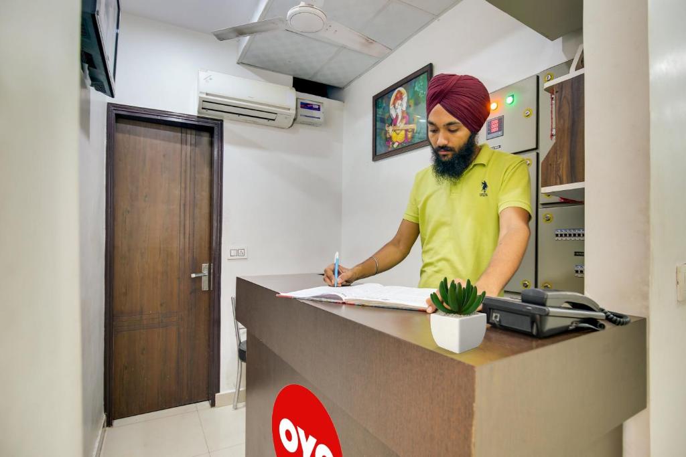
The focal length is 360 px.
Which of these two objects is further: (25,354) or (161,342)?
(161,342)

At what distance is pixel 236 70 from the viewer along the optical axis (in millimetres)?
3080

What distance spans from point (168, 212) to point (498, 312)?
287cm

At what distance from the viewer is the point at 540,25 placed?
162 centimetres

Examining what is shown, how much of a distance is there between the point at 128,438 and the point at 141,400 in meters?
0.36

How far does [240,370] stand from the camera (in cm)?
297

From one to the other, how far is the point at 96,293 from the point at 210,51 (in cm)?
208

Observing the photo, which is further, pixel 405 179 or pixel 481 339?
pixel 405 179

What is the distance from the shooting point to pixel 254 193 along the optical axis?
10.4ft

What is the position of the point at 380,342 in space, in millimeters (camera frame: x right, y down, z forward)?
(69, 212, 663)

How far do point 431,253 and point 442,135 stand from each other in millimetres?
505

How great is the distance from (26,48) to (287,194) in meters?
2.65

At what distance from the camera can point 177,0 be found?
8.22 feet

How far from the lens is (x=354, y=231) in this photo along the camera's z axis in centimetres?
333

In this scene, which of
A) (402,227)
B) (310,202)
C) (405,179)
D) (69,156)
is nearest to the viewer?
(69,156)

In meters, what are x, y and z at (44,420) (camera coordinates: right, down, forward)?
(-0.62, 0.40, 0.74)

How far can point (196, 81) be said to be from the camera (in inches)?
115

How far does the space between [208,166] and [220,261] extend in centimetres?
84

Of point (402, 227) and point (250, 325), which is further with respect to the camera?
point (402, 227)

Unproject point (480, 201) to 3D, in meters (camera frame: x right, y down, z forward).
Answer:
(0.55, -0.11, 1.41)

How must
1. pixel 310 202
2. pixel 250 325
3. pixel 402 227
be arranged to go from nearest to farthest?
pixel 250 325, pixel 402 227, pixel 310 202

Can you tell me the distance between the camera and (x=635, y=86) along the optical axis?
849 mm

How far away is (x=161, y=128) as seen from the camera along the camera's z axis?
2.94m
